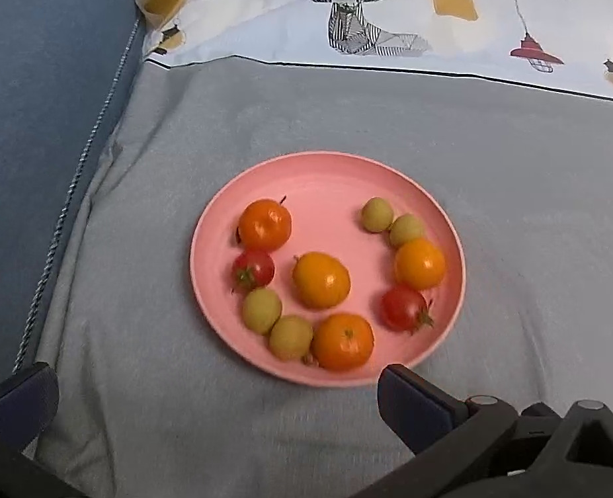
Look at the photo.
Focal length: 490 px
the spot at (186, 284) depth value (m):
0.35
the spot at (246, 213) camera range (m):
0.36
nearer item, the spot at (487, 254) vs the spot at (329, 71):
spot at (487, 254)
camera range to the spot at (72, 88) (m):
0.36
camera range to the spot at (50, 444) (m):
0.27
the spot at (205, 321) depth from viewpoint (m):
0.34
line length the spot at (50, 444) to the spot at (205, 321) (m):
0.14
